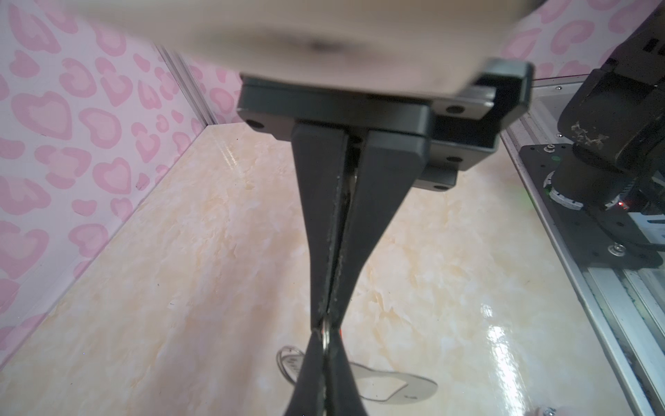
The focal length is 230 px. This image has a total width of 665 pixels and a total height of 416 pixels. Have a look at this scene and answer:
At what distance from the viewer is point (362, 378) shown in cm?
23.6

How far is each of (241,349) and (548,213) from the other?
0.422m

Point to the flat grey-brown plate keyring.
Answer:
(395, 389)

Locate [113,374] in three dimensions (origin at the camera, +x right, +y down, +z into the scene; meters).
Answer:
(-0.257, 0.191, 0.285)

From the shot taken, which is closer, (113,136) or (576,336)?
(576,336)

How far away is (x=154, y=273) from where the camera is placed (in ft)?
1.223

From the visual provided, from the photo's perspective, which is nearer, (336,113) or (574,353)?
(336,113)

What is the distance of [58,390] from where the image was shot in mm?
286

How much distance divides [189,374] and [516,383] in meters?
0.338

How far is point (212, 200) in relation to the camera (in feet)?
1.511

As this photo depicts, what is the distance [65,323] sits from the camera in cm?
34.6

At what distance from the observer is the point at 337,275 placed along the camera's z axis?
92mm

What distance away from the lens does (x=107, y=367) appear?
0.292m

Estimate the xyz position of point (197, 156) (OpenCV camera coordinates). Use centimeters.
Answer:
(-30.8, -11.7, 57.4)

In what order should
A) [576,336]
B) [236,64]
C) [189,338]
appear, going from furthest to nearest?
[189,338] > [576,336] > [236,64]

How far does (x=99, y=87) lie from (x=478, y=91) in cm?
64.4

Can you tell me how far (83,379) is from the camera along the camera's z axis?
0.289 m

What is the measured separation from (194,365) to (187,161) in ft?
1.463
